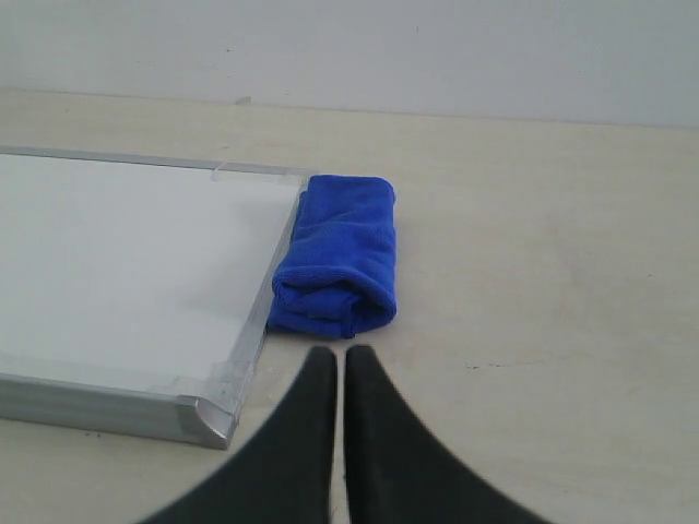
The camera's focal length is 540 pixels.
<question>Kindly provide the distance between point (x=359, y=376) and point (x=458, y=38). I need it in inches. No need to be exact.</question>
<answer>roughly 23 inches</answer>
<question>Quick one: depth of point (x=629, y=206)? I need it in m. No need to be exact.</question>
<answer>roughly 0.50 meters</answer>
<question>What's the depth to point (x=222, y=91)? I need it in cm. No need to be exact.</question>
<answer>roughly 69 centimeters</answer>
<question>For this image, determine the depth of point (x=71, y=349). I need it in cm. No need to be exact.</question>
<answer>roughly 35 centimeters</answer>
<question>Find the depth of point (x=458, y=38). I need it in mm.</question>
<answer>roughly 605 millimeters</answer>
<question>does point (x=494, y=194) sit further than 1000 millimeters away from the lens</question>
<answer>nope</answer>
